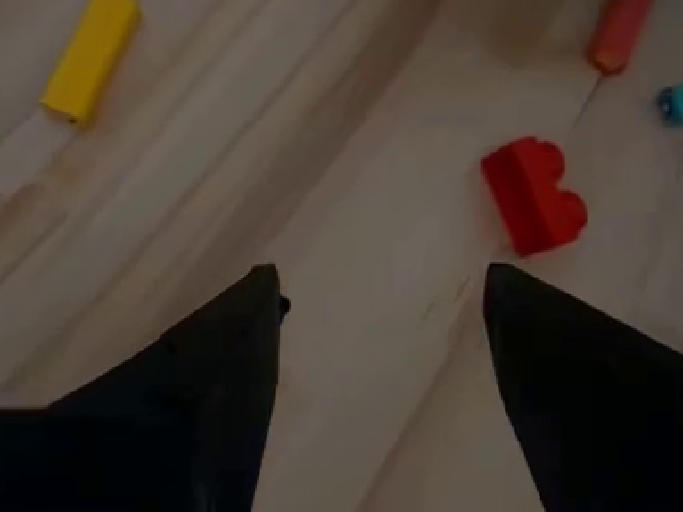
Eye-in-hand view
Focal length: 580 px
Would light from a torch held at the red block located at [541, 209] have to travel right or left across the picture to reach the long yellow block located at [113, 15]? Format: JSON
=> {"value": "left"}
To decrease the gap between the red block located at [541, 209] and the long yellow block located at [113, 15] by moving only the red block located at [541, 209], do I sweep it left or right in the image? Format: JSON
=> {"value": "left"}
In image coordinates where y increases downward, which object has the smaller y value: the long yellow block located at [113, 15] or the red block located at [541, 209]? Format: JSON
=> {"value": "the long yellow block"}
